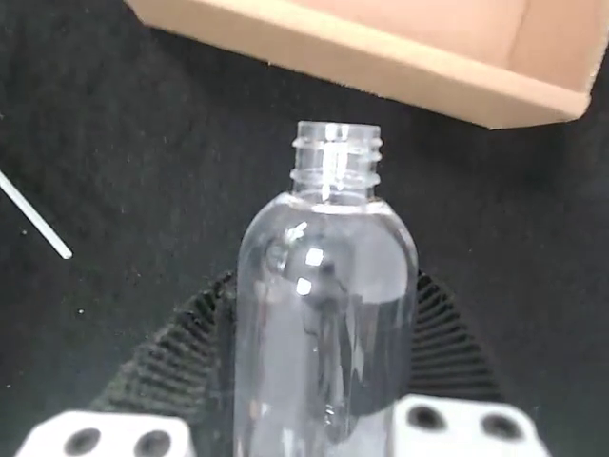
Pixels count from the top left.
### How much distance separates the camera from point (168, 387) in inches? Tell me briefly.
That's 3.4 inches.

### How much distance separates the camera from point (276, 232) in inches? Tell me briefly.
That's 4.1 inches.

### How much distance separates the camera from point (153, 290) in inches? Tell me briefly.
That's 7.4 inches.

